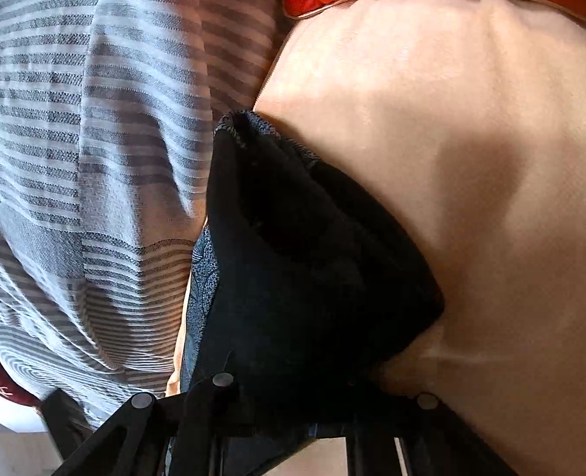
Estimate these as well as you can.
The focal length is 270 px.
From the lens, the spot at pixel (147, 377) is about 370 millimeters away.
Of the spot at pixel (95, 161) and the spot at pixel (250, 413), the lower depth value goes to the spot at pixel (250, 413).
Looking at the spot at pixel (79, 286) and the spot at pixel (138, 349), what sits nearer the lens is the spot at pixel (79, 286).
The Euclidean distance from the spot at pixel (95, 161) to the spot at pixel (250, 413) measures 172 millimeters.
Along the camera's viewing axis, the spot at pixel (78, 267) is 178 millimeters out.
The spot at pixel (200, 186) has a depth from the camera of 179 millimeters.
